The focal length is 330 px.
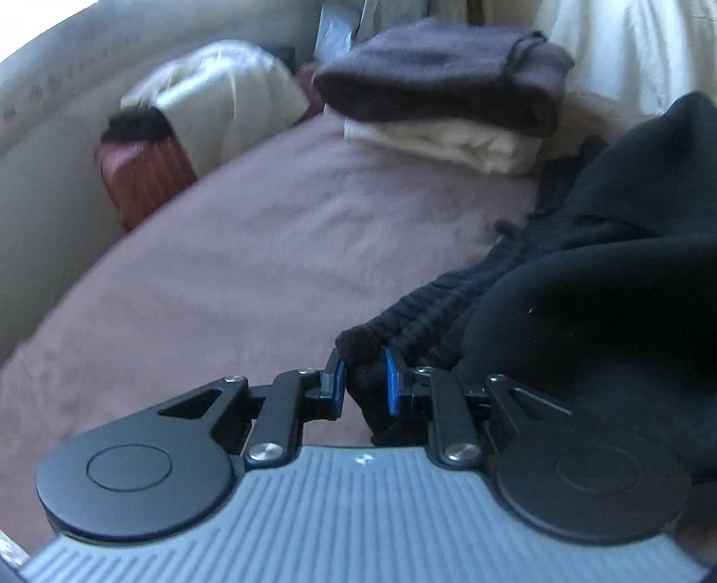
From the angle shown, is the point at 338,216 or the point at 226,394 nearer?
the point at 226,394

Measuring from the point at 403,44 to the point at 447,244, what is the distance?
0.732 feet

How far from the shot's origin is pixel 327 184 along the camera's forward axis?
0.319 metres

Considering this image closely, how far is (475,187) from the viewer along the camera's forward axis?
29.6 centimetres

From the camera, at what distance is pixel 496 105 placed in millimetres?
244

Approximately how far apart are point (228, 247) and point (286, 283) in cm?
7.5

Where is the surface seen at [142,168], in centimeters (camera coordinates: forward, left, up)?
(34.4, 28.1, 15.0)

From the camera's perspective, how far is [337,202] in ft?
0.975

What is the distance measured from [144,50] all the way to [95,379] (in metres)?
0.646

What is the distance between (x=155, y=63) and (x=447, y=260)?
27.34 inches

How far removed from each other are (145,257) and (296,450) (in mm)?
299

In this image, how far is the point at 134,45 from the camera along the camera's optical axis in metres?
0.420

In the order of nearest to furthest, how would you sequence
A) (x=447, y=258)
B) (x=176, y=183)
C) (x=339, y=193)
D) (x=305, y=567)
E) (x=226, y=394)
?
(x=305, y=567)
(x=226, y=394)
(x=447, y=258)
(x=339, y=193)
(x=176, y=183)

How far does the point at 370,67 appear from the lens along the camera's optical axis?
0.265m

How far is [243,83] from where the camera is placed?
37.4 centimetres

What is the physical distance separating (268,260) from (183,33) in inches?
25.44

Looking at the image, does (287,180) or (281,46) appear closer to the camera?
(287,180)

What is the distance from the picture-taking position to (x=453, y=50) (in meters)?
0.253

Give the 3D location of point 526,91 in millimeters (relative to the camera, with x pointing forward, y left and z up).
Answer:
(218, -134, 159)

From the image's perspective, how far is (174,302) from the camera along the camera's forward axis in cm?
23.8

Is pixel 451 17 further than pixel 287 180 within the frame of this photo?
Yes

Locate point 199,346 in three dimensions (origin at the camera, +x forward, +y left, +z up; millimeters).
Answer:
(209, 112, -42)

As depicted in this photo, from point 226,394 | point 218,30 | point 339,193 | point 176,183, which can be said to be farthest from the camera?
point 218,30
